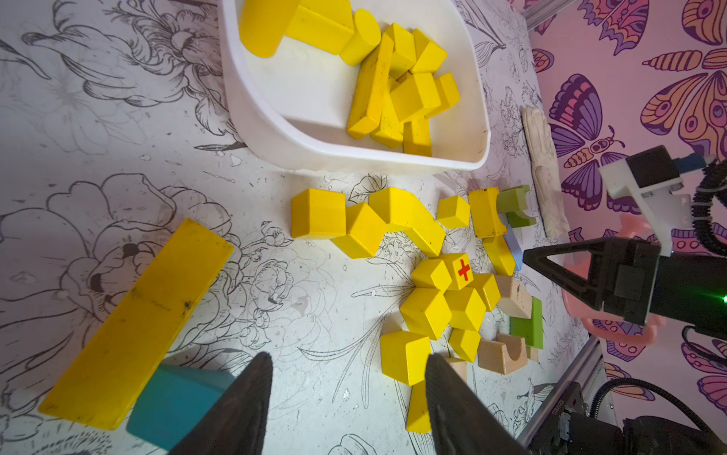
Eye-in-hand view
The distance between the lens and the spot at (440,192) is 30.5 cm.
Along the camera's viewing axis, the spot at (190,121) is 16.1 cm out.
Seen from the camera, the spot at (224,327) lies at a depth of 15.5 cm.
Seen from the camera, of the spot at (347,408) and the spot at (230,297) the further one is the spot at (347,408).
The distance of the spot at (440,192) from the spot at (532,291) is about 25.3 cm.
The spot at (95,50) has a depth from the camera of 13.9 cm.
